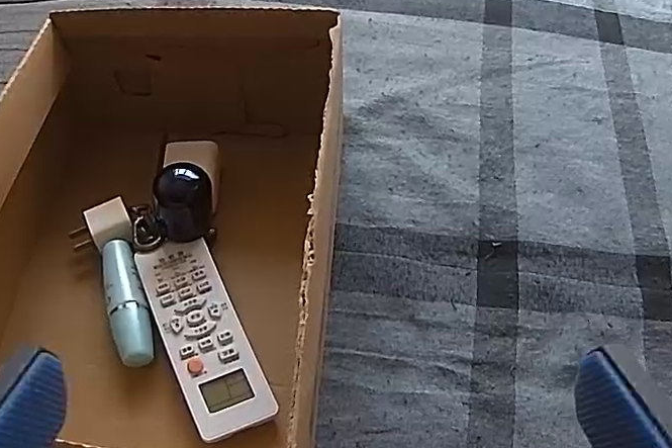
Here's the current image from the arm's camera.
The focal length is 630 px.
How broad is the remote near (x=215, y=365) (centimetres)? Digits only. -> 4.7
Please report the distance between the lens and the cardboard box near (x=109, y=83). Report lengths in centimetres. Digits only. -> 46.2
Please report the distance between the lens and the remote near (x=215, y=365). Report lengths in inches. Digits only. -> 13.5
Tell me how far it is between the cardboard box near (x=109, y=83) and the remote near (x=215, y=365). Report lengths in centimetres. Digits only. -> 23.9
